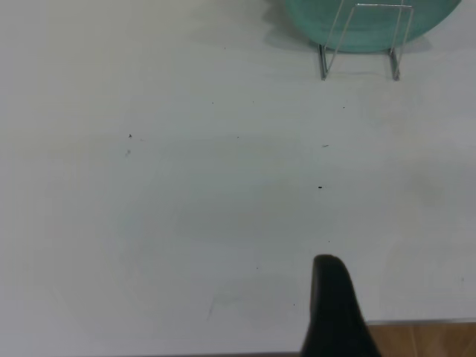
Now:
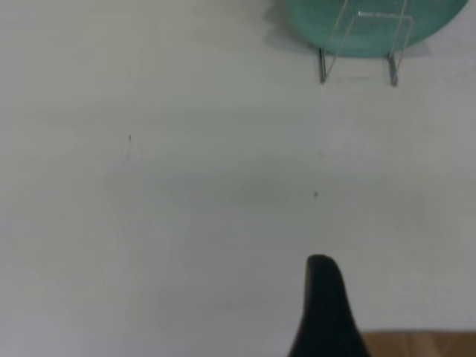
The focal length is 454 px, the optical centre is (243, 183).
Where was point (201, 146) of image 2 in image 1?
[203, 144]
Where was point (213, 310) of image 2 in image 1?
[217, 308]
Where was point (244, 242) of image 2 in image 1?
[248, 238]
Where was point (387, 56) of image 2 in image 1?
[388, 51]
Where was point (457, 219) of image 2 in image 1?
[466, 211]
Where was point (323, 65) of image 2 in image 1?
[324, 62]
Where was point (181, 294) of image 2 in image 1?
[185, 292]
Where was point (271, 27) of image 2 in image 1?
[270, 27]
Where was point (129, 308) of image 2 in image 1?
[131, 307]
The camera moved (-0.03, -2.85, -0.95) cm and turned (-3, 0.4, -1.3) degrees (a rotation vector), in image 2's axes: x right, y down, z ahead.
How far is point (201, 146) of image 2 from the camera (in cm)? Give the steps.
Same point in image 1: (203, 144)
Lens distortion: small
With the camera's turn undone = (203, 144) rotated by (3, -0.4, 1.3) degrees = (201, 119)
Shift in y = 119 - 146 = -27 px
Pixels from centre = 119 - 183 = -64 px
Depth = (focal length * move down - pixels from centre * move ahead) / shift = (454 * (-2.85) - (-64) * (-0.95)) / (-27) = (-1293.9 - 60.8) / (-27) = -1354.7 / (-27) = 50.2 cm
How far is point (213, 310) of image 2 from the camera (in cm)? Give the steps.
Same point in image 1: (217, 308)
Lens distortion: small
With the camera's turn undone = (217, 308) rotated by (3, -0.4, 1.3) degrees = (212, 282)
Shift in y = 282 - 310 = -28 px
Pixels from centre = 282 - 183 = 99 px
Depth = (focal length * move down - pixels from centre * move ahead) / shift = (454 * (-2.85) - 99 * (-0.95)) / (-28) = (-1293.9 - (-94.05)) / (-28) = -1199.85 / (-28) = 42.9 cm
